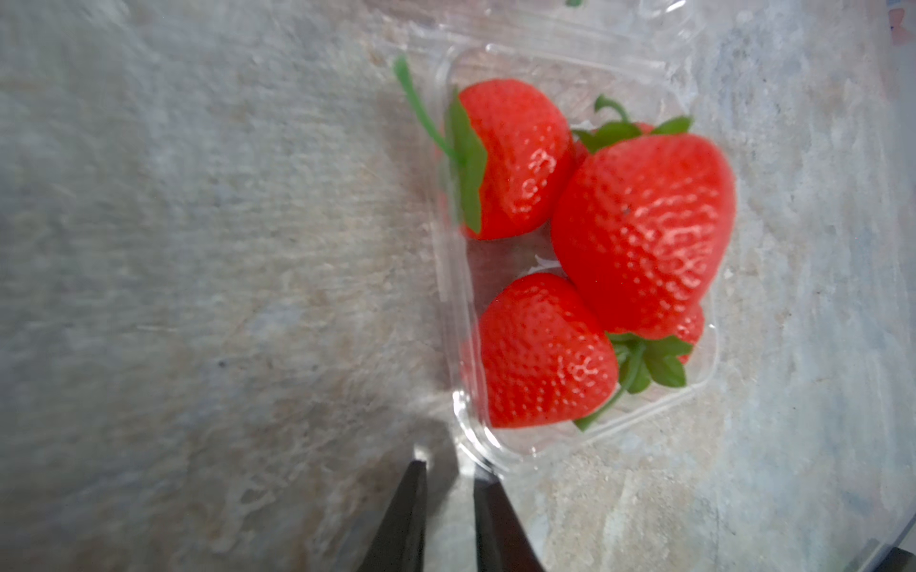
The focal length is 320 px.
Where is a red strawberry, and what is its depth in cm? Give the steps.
Location: (548, 360)
Edge pixels: (481, 357), (606, 340)
Size in the image = sqrt((606 - 481)**2 + (357 - 340)**2) = 126 px
Real size ~ 3.5 cm
Depth = focal length * real size / size in the image = 320 * 3.5 / 126 = 8.9 cm
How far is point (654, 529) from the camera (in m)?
0.141
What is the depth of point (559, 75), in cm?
13.2
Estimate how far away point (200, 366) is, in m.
0.079
